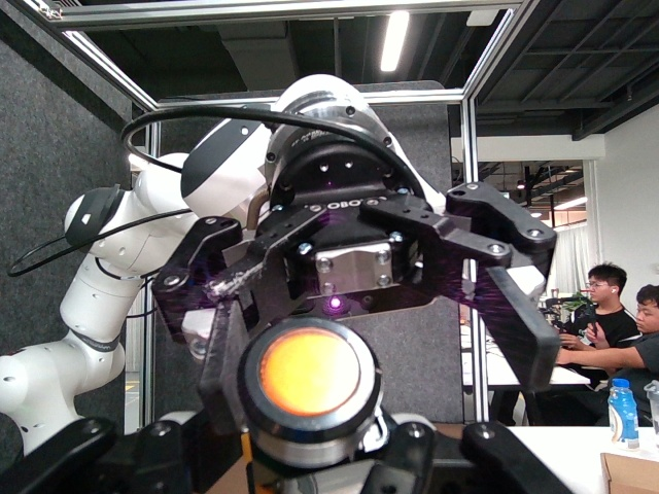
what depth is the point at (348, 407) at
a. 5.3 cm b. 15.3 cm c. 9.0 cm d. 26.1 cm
c.
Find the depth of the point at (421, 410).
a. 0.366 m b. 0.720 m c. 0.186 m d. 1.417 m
d.
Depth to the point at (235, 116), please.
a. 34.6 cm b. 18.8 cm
b.
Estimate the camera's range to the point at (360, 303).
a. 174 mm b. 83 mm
a.
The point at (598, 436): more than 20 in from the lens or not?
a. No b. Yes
b.
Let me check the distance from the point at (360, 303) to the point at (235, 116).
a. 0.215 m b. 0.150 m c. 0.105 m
c.
